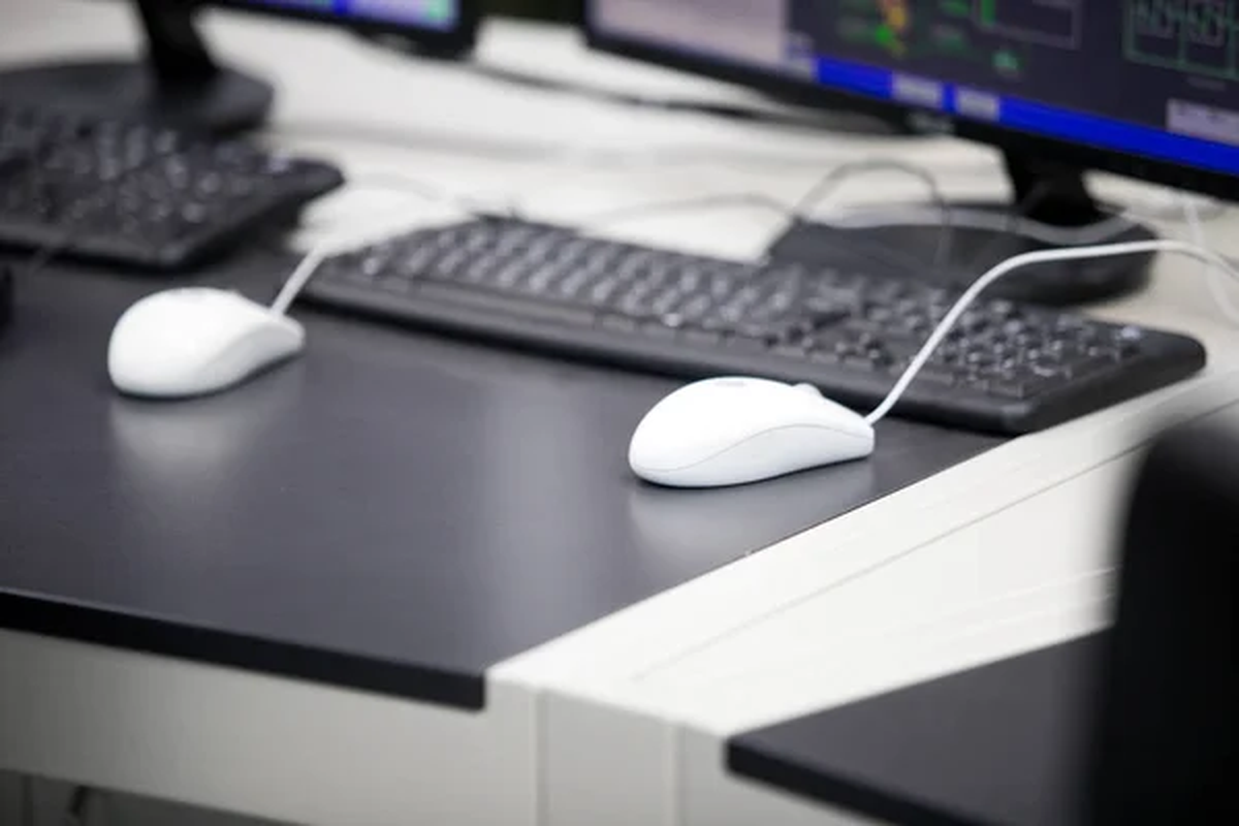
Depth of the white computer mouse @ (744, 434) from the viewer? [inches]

60.5 inches

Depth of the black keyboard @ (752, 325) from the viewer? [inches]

66.2 inches

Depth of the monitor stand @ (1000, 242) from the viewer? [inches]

72.5 inches

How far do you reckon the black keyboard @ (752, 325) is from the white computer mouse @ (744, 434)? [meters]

0.154 meters

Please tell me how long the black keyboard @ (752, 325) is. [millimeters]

417 millimeters

